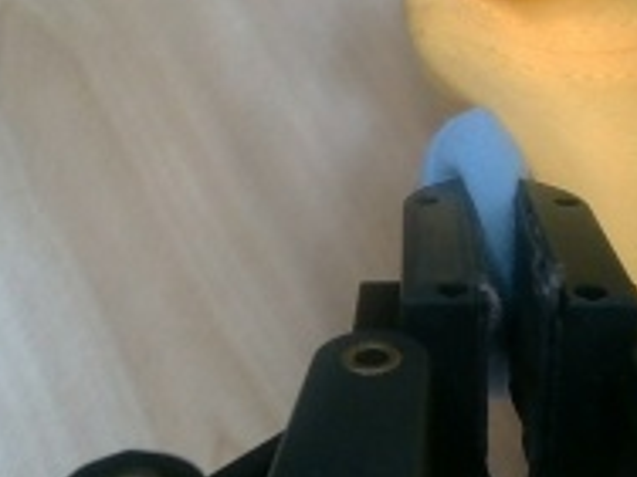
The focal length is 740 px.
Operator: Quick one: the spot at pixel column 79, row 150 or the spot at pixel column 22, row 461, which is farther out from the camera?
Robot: spot at pixel column 79, row 150
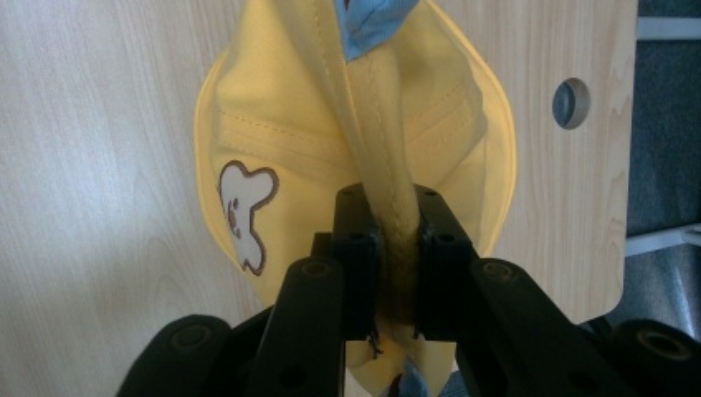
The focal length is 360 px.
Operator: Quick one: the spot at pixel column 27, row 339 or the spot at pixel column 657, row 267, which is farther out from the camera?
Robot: spot at pixel column 657, row 267
